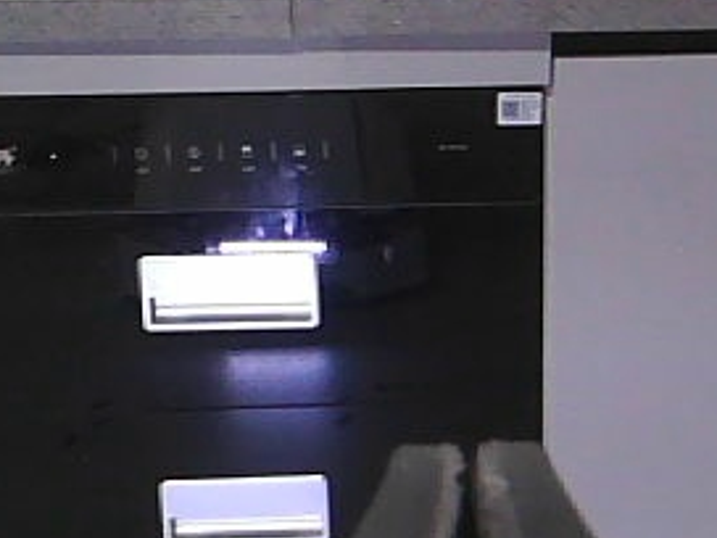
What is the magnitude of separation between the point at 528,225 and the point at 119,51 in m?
0.40

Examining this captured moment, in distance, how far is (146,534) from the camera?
4.445 ft

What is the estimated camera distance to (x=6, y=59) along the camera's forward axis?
1.17m

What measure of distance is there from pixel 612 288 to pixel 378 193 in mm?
239

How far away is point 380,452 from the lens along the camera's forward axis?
130.6 cm

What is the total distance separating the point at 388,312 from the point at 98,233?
277 millimetres

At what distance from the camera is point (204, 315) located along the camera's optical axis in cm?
125.7

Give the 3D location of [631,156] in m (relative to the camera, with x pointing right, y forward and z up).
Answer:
(0.247, 1.168, 0.102)

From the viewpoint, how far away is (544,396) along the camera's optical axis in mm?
1271

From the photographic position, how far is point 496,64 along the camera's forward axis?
1.15m

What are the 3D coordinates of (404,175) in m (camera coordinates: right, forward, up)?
(0.042, 1.193, 0.086)

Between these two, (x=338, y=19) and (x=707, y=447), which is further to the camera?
(x=707, y=447)

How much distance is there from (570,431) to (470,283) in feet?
0.61

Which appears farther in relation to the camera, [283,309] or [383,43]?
[283,309]

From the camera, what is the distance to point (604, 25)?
43.83 inches

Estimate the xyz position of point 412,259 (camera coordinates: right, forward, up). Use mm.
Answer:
(51, 1225, 9)

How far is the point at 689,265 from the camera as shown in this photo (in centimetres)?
120.5

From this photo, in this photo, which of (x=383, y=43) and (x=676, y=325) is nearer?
(x=383, y=43)

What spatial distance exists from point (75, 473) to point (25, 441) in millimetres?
57

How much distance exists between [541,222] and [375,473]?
1.018ft

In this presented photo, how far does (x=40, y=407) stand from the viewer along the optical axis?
1303 millimetres
